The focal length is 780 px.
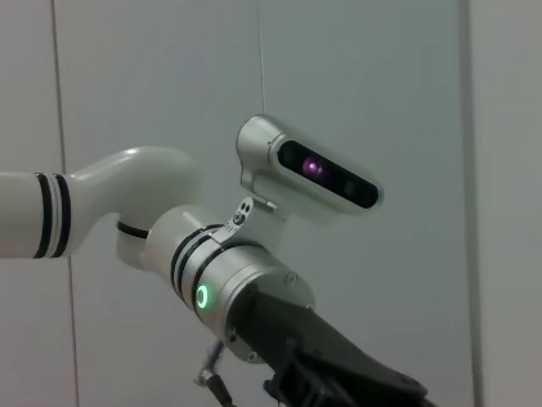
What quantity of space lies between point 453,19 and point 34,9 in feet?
2.345

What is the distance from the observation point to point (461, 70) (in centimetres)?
133.1

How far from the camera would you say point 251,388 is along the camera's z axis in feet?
4.629

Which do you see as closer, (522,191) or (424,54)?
(522,191)

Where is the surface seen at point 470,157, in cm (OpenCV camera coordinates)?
(34.4, -7.9, 132.2)

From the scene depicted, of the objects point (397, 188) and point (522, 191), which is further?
point (397, 188)

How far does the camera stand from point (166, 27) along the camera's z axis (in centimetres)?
135.6

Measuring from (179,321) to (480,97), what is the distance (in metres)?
0.649

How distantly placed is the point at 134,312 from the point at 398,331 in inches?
18.32

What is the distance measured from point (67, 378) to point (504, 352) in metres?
0.755

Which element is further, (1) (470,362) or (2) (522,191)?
(1) (470,362)

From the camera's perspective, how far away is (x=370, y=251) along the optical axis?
53.48 inches

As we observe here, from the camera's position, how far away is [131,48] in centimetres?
136.0

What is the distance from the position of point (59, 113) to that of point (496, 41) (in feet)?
2.421

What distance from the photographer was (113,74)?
1364 mm

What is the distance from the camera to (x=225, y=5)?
1350 millimetres

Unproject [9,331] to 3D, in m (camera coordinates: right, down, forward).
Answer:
(-0.451, 0.222, 1.411)

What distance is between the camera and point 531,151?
3.460 feet

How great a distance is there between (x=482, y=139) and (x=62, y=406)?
2.842 ft

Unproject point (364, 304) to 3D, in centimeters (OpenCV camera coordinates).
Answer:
(16.5, 17.9, 136.6)

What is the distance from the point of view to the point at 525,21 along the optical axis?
1.045 meters
